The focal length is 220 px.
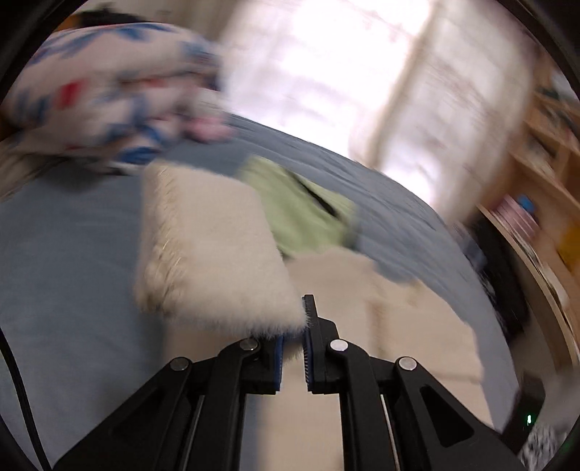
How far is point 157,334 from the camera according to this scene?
0.697 feet

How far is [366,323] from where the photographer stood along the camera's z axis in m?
0.319

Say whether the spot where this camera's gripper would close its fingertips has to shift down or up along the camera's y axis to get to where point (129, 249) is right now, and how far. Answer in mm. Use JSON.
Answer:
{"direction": "up", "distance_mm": 28}

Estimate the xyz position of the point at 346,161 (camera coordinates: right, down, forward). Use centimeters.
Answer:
(29.4, -42.6, 105.0)

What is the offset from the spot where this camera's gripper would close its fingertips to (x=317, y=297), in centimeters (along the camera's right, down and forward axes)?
(4.4, 4.5, 19.8)

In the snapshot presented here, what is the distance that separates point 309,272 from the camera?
13.98 inches

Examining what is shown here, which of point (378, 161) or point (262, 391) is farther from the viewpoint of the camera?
point (378, 161)

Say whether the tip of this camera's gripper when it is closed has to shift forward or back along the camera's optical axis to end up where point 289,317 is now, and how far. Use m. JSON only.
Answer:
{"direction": "back", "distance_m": 0.050}

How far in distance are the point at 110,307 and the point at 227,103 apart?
115.5cm

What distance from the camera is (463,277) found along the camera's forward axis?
2.071 feet

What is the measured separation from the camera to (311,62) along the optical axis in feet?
2.824

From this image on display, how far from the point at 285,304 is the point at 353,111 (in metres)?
1.265

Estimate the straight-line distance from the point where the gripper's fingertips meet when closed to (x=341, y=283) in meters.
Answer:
0.248

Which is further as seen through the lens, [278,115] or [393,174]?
[393,174]

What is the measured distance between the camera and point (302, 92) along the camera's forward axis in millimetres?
978

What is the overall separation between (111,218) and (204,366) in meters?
0.383

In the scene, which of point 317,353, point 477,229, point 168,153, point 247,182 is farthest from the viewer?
point 477,229

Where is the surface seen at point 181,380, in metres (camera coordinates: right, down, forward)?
(-0.033, 0.041, 0.053)

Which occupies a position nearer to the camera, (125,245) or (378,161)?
(125,245)

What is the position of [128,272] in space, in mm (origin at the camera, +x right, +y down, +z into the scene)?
(-224, 39, 252)

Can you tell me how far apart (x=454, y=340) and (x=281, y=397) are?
0.414 meters

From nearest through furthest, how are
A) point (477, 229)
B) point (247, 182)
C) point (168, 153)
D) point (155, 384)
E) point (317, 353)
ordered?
point (155, 384), point (317, 353), point (247, 182), point (168, 153), point (477, 229)

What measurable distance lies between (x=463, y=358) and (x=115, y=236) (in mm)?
717

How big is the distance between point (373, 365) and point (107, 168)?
23.71 inches

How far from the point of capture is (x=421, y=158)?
114.5 cm

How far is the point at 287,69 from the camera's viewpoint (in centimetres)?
88.8

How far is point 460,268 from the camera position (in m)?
0.674
